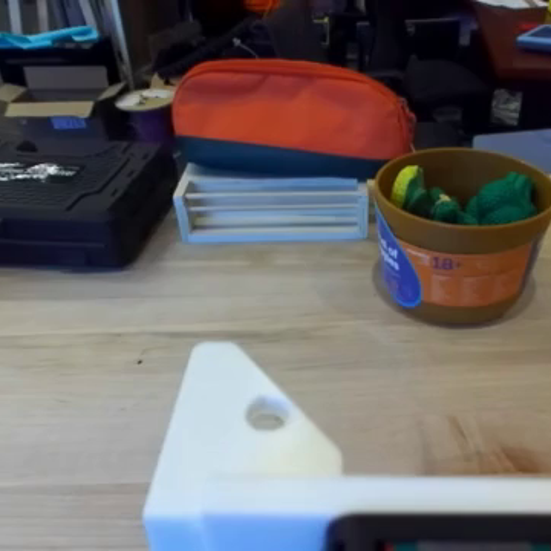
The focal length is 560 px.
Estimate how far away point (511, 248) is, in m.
0.398
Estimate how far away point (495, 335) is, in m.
0.439
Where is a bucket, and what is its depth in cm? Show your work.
Position in the image: (455, 267)
Edge pixels: (378, 236), (542, 236)
Size in the image = 542 - 378 = 164 px
True size: about 12.0 cm
Distance = focal length * true size / size in the image = 560 * 12.0 / 164 = 41.0 cm
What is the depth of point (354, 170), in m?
0.535
